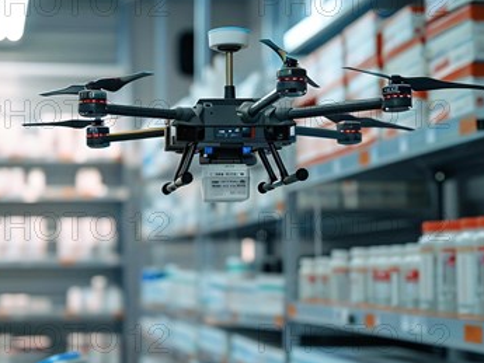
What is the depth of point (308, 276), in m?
2.94
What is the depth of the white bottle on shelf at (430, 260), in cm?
204.5
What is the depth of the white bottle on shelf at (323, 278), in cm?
281.2
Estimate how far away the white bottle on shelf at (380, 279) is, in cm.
235.1
